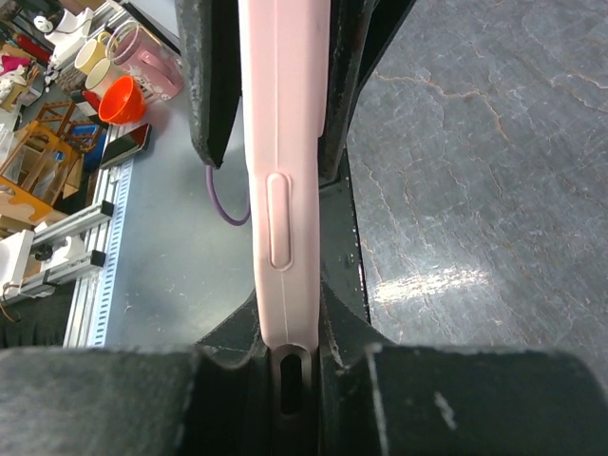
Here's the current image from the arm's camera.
Prompt: Can you estimate how far the surface at column 49, row 154 is from the surface at column 294, row 114? Answer in a sentence.
Response: The Euclidean distance from the surface at column 294, row 114 to the surface at column 49, row 154 measures 287.5cm.

Prompt: Is the surface at column 292, row 173 nearer the camera than the surface at column 49, row 154, or is it the reverse? Answer in a sentence.
Response: Of the surface at column 292, row 173 and the surface at column 49, row 154, nearest the camera position is the surface at column 292, row 173.

Prompt: The surface at column 451, row 161 or the surface at column 179, row 188, farther from camera? Answer in a sentence.
Response: In this photo, of the surface at column 451, row 161 and the surface at column 179, row 188, the more distant one is the surface at column 179, row 188.

Prompt: Is the surface at column 421, row 269 less than 20cm away from where the picture was taken? True or false?
Response: False

